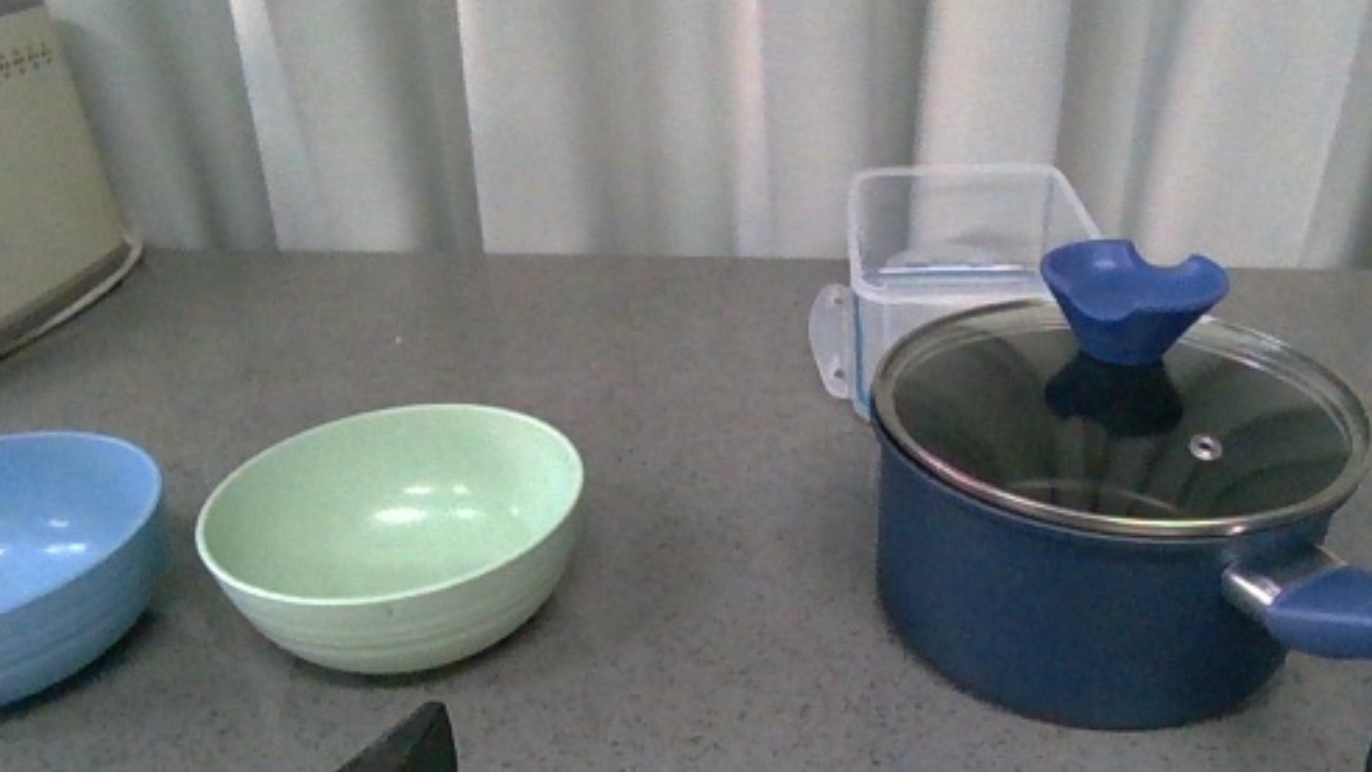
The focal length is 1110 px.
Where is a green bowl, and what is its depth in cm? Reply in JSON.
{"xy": [386, 542], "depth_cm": 44.7}
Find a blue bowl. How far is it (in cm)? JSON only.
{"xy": [32, 528], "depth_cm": 43.7}
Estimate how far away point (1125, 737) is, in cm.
36.9
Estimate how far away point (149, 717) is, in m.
0.38
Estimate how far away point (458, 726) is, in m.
0.37
